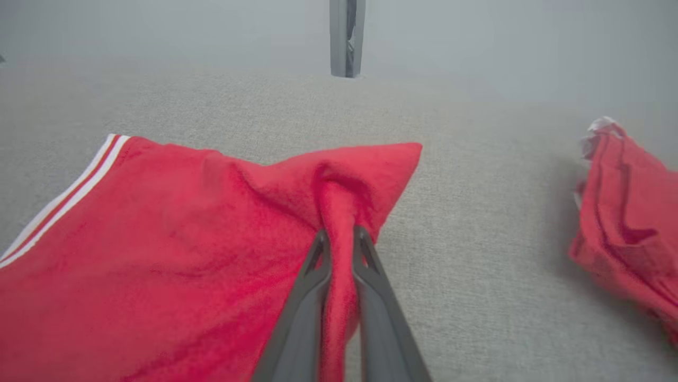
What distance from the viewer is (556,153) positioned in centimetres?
24.8

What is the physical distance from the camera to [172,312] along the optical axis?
0.124 meters

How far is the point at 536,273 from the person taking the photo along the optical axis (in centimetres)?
16.5

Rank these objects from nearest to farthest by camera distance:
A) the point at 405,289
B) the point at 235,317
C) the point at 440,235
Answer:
1. the point at 235,317
2. the point at 405,289
3. the point at 440,235

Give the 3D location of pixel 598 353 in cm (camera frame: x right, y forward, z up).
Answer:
(14.6, 13.7, -8.0)

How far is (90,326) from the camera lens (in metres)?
0.123

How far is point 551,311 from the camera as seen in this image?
151 millimetres

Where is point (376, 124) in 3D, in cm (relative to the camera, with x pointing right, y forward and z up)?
(3.9, 26.3, 8.8)

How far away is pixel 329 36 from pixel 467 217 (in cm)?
54.2

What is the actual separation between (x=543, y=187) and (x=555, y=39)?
1.584ft

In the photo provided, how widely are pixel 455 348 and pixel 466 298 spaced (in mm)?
30

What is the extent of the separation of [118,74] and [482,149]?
1.485 feet

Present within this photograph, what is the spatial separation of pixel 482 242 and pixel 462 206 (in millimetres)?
33

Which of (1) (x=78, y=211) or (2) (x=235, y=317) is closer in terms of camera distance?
(2) (x=235, y=317)

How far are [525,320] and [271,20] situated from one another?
66.7cm

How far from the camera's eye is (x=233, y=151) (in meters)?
0.226

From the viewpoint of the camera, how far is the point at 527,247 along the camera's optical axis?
176mm

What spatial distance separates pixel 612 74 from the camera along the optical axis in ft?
1.646

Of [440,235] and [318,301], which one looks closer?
[318,301]

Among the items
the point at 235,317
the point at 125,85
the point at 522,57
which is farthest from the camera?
the point at 522,57

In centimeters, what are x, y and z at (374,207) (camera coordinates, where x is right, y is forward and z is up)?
(1.5, 10.4, 0.2)

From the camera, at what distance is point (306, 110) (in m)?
0.274

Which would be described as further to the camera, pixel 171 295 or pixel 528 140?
pixel 528 140
